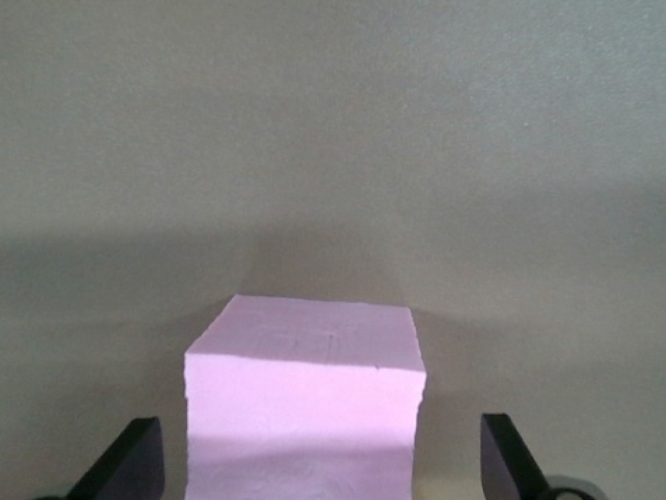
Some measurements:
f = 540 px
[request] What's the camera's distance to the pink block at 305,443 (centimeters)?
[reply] 13.8cm.
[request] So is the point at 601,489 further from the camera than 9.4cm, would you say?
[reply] Yes.
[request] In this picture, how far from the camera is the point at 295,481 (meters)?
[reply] 0.141m.
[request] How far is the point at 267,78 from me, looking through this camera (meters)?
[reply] 0.182m.
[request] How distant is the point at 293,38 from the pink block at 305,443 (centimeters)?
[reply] 12.7cm.
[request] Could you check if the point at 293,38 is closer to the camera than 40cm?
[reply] Yes.
